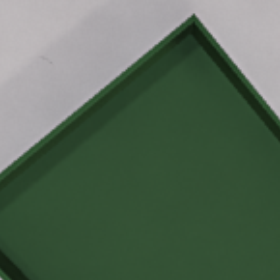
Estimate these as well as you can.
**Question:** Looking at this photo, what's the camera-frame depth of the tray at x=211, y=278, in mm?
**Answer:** Approximately 186 millimeters.

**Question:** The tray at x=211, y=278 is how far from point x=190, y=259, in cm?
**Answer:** Approximately 1.3 centimeters.

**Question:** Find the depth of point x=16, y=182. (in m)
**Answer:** Approximately 0.194 meters.

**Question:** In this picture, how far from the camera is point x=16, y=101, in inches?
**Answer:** Approximately 7.9 inches.

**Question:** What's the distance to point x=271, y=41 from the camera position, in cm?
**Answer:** Approximately 19.8 centimeters.

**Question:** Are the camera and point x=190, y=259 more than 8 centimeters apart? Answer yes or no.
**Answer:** Yes.

